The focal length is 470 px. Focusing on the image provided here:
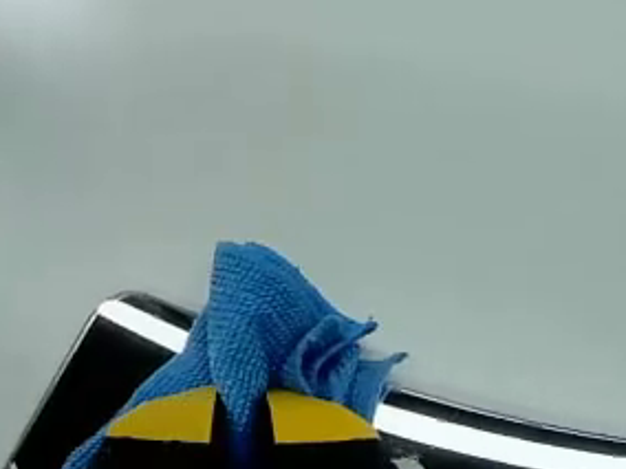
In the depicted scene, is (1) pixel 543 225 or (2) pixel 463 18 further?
(2) pixel 463 18

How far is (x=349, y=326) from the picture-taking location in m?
0.122

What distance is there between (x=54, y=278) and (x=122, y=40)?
0.174 meters

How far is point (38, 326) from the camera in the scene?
159mm

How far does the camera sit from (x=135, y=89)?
23.1cm

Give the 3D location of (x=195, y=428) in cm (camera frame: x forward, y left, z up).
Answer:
(8.6, 2.2, -4.0)

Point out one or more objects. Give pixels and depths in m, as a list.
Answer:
- cloth [261, 326]: 0.108 m

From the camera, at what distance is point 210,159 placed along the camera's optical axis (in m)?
0.195

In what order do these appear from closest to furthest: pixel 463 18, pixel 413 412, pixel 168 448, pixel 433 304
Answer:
pixel 168 448, pixel 413 412, pixel 433 304, pixel 463 18

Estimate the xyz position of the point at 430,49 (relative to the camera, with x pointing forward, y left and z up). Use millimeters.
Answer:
(216, -63, 90)

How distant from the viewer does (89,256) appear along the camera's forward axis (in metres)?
0.175

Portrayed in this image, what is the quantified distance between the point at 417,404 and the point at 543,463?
0.046m

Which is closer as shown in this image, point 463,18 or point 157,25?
point 463,18

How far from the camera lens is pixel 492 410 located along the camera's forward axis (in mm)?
128

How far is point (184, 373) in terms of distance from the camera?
4.38 inches

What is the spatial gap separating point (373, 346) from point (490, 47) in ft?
0.532

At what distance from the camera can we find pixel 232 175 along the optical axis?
18.9cm
